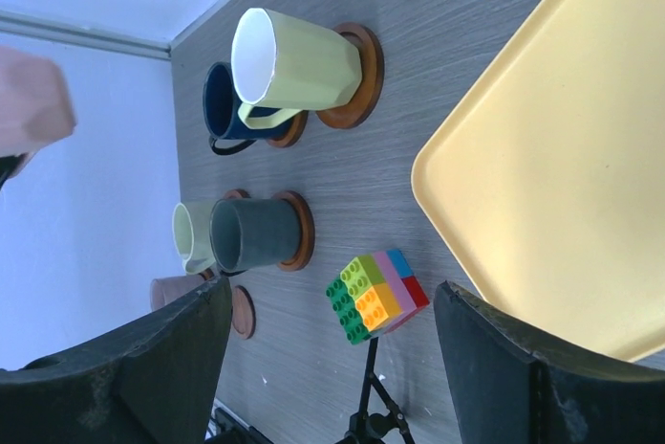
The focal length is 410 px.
The dark blue cup seen at (215, 93): left or right of the hand?

The dark blue cup seen at (215, 93) is positioned to the gripper's left.

I'm aiming for the yellow tray seen at (580, 177): left or right from here?

The yellow tray seen at (580, 177) lies to the gripper's right.

Tell the distance of the fingers tips to the brown coaster seen at (347, 115).

The distance separating the brown coaster seen at (347, 115) from the fingertips is 12.9in.

